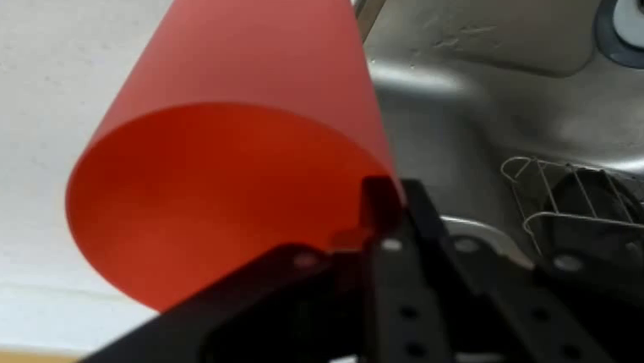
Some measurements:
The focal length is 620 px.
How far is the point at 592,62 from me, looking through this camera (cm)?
Roughly 69.2 cm.
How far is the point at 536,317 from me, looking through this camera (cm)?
Roughly 10.0 cm.
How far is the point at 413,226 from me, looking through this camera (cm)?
Roughly 14.2 cm.
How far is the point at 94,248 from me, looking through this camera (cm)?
Roughly 16.7 cm.
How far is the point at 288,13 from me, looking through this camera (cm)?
Roughly 18.1 cm.
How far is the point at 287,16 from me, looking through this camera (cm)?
Roughly 17.9 cm.
